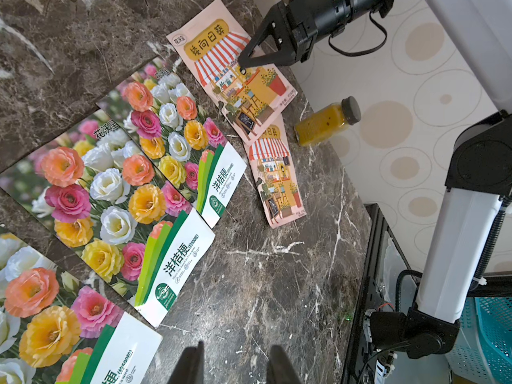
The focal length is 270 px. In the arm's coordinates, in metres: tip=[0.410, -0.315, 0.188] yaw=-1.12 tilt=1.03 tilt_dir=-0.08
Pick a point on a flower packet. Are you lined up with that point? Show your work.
Flower packet: pixel (151, 105)
Where the gripper would land if lowered straight down: (92, 334)
Gap right in the picture ≈ 0.022 m
Gap up in the picture ≈ 0.218 m
Picture right, in the arm's axes = (cos(yaw), sin(yaw)) = (cos(-1.12), sin(-1.12)) = (0.436, -0.900)
Picture up, in the arm's axes = (-sin(yaw), cos(yaw)) = (0.900, 0.436)
Move = gap right * picture right + gap up * picture up = 0.022 * (0.436, -0.900) + 0.218 * (0.900, 0.436) = (0.206, 0.075) m
Target = tip + move = (0.410, -0.315) + (0.206, 0.075) = (0.616, -0.240) m
Length of the move = sqrt(0.206^2 + 0.075^2) = 0.219 m
Lined up (within 0.02 m)? 0.219 >= 0.02, so no
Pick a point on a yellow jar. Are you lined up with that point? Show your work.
Yellow jar: pixel (339, 115)
Where the gripper would land if lowered straight down: (92, 334)
Gap right in the picture ≈ 0.310 m
Gap up in the picture ≈ 0.305 m
Picture right, in the arm's axes = (cos(yaw), sin(yaw)) = (cos(-1.12), sin(-1.12)) = (0.436, -0.900)
Picture up, in the arm's axes = (-sin(yaw), cos(yaw)) = (0.900, 0.436)
Move = gap right * picture right + gap up * picture up = 0.310 * (0.436, -0.900) + 0.305 * (0.900, 0.436) = (0.410, -0.146) m
Target = tip + move = (0.410, -0.315) + (0.410, -0.146) = (0.820, -0.461) m
Length of the move = sqrt(0.410^2 + (-0.146)^2) = 0.435 m
Lined up (within 0.02 m)? 0.435 >= 0.02, so no
